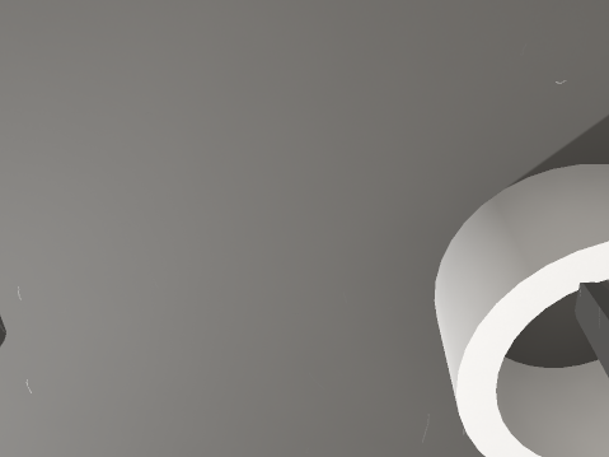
| the spot at (539, 439) vs the spot at (202, 423) nearer camera | The spot at (539, 439). |
| distance camera to the spot at (56, 14) | 18.2cm. |
| farther object (the spot at (328, 336) | the spot at (518, 210)) | The spot at (328, 336). |
| the spot at (404, 267) z distance from camera | 21.8cm. |
| viewer distance to the spot at (343, 181) | 20.2cm. |
| the spot at (518, 210) to the spot at (328, 336) dist | 8.9cm. |
